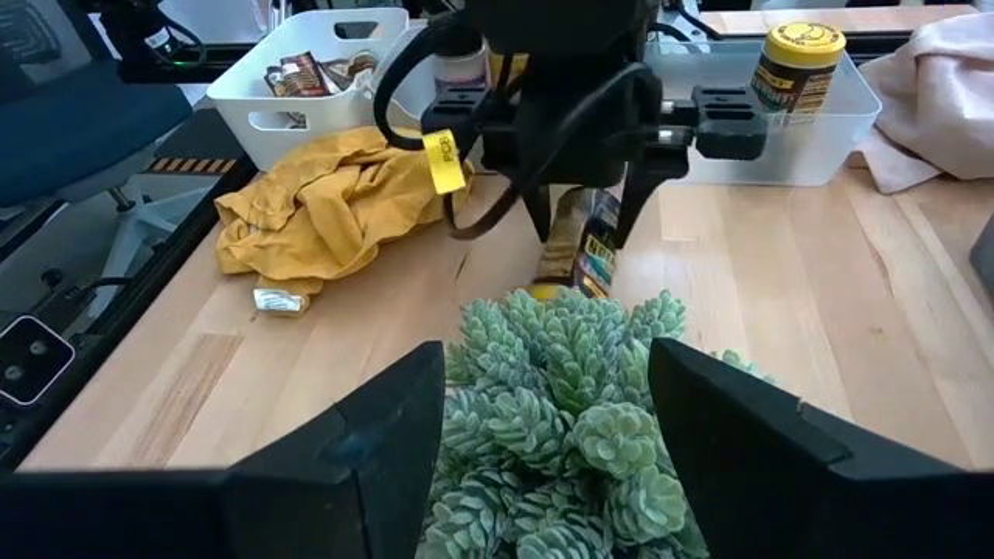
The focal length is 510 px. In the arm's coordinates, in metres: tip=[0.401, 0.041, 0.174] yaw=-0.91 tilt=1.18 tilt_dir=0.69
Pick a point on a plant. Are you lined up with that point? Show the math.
Plant: pixel (567, 406)
Spot straight below the gripper: (546, 467)
Gap right in the picture ≈ 0.008 m
Gap up in the picture ≈ 0.019 m
Picture right, in the arm's axes = (cos(yaw), sin(yaw)) = (cos(-0.91), sin(-0.91)) = (0.614, -0.790)
Picture up, in the arm's axes = (-sin(yaw), cos(yaw)) = (0.790, 0.614)
Move = gap right × picture right + gap up × picture up = 0.008 × (0.614, -0.790) + 0.019 × (0.790, 0.614) = (0.020, 0.005) m
New position = tip + move = (0.401, 0.041) + (0.020, 0.005) = (0.421, 0.046) m
Distance to move = √(0.020² + 0.005²) = 0.021 m
Lined up (within 0.02 m)? 0.021 ≥ 0.02, so no
